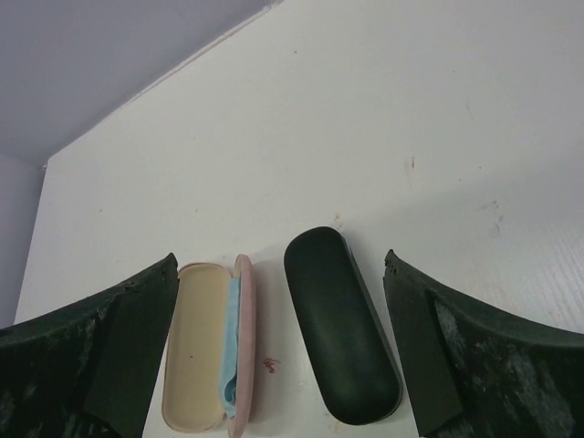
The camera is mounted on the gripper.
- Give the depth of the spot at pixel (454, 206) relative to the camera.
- 29.1cm
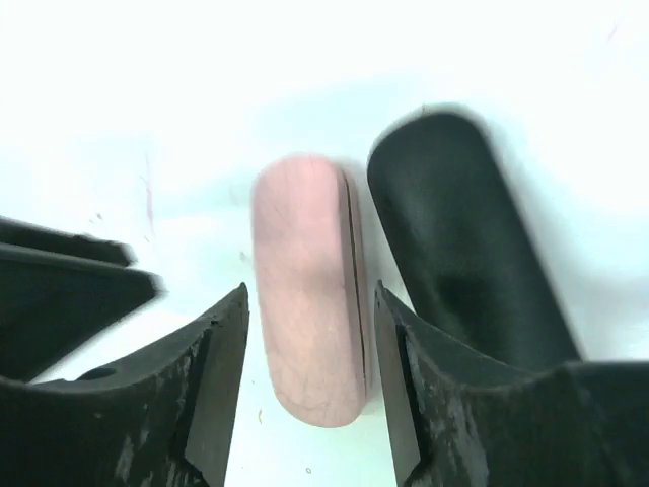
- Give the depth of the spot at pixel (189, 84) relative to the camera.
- 29.7cm
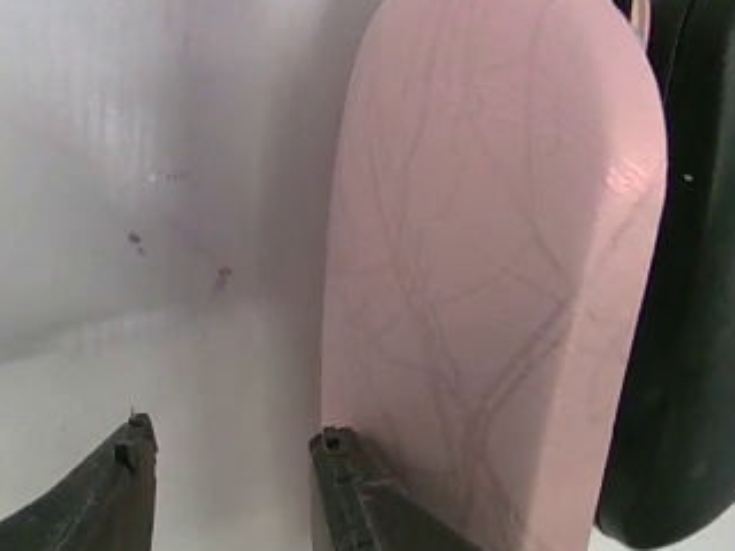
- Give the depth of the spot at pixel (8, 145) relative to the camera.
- 14.3cm
